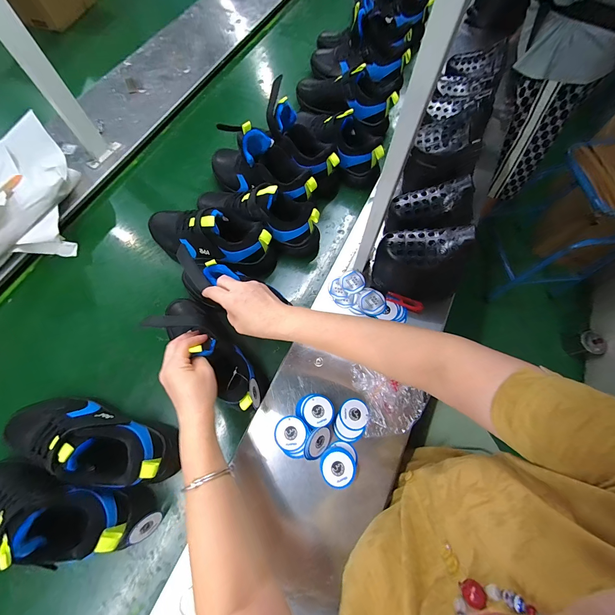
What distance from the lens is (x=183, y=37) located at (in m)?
0.840

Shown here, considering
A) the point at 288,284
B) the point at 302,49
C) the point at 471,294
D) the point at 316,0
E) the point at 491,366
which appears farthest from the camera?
the point at 471,294

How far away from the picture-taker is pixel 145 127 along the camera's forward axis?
0.716 metres

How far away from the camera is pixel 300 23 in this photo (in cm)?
93.1

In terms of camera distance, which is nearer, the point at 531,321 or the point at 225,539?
the point at 225,539

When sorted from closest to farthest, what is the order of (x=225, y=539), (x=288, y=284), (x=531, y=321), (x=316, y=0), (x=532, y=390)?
(x=532, y=390) < (x=225, y=539) < (x=288, y=284) < (x=316, y=0) < (x=531, y=321)

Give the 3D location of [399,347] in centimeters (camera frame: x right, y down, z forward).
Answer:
(11.3, 4.9, 34.4)

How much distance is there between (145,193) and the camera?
675 mm

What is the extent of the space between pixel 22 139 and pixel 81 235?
0.233 metres

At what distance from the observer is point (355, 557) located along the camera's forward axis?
282mm

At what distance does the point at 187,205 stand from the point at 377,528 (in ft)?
2.332

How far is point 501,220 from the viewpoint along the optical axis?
1385 mm

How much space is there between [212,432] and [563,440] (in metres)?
0.361

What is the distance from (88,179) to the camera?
646 millimetres

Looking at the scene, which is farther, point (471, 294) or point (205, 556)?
point (471, 294)

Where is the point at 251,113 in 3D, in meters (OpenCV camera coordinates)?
(-0.156, -0.537, 0.771)

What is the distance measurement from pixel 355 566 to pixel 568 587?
171mm

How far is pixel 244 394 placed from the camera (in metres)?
0.414

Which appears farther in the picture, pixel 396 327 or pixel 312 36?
pixel 312 36

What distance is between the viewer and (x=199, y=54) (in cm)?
81.3

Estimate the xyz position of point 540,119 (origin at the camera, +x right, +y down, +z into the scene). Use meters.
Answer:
(0.701, -0.565, 0.838)

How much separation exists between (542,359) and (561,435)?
5.030 feet

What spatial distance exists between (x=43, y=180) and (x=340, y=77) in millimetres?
689
